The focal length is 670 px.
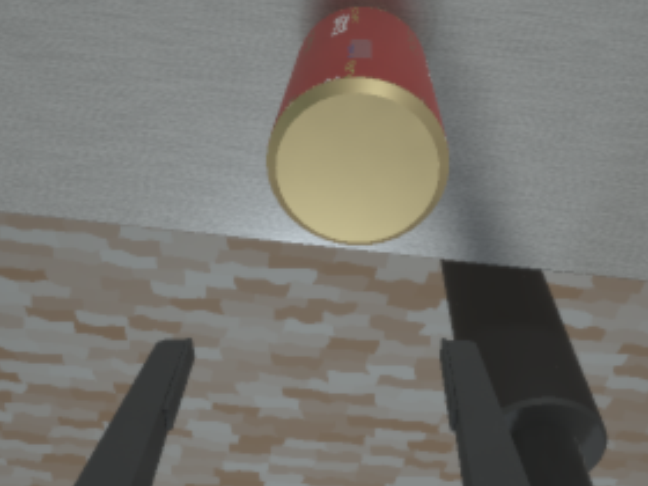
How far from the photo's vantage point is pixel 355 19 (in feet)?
0.982

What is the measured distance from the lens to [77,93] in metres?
0.359

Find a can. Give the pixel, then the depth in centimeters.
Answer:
(359,133), 23.1 centimeters

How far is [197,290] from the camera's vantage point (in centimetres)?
131.5

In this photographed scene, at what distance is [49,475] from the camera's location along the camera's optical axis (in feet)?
5.291

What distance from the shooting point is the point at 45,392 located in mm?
1476

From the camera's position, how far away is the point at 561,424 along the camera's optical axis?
43.4 centimetres

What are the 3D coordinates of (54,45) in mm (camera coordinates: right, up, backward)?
(-136, 100, -347)

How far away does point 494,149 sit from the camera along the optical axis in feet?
1.182

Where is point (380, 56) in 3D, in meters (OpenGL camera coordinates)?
(0.022, 0.070, -0.250)

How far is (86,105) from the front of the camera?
362 millimetres

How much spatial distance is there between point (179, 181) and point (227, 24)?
9.4 centimetres
